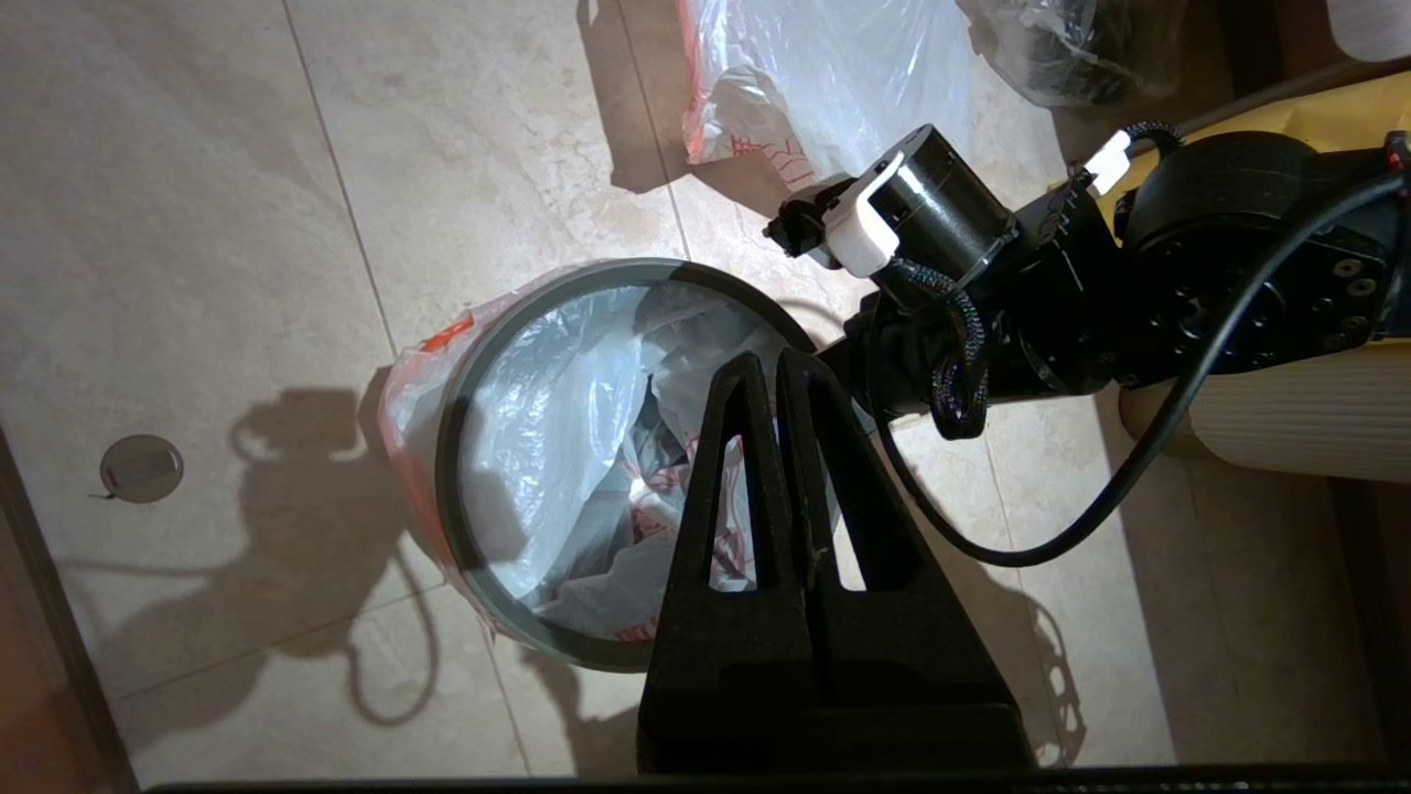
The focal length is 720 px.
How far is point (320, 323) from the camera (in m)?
0.667
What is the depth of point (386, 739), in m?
0.678
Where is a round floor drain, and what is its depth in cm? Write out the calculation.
Position in the image: (139, 470)
Opposite edges: (142, 435), (142, 502)
Size in pixels = 502 - 435 = 67 px
True size ~ 5.9 cm
Distance from the camera = focal length * true size / size in pixels = 720 * 5.9 / 67 = 63.4 cm
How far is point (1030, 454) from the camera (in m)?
0.898
